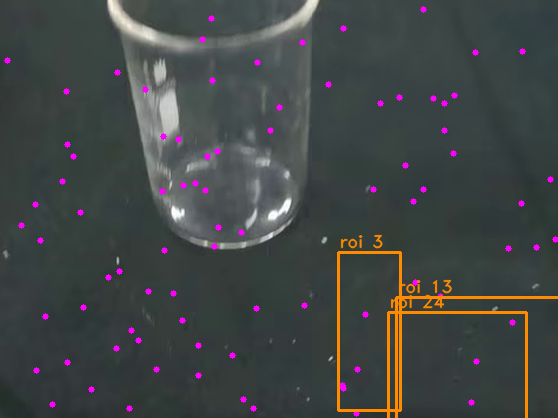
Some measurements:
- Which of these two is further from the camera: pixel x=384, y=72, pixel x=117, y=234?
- pixel x=384, y=72
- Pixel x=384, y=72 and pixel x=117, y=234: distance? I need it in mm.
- 157 mm
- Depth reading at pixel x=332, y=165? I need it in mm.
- 313 mm
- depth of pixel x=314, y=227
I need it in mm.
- 289 mm
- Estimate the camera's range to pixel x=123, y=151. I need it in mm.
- 319 mm
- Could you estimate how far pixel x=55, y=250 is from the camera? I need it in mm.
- 281 mm
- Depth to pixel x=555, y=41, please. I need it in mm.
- 374 mm
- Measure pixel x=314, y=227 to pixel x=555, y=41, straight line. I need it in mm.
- 178 mm
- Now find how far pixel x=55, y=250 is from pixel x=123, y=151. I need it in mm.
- 60 mm
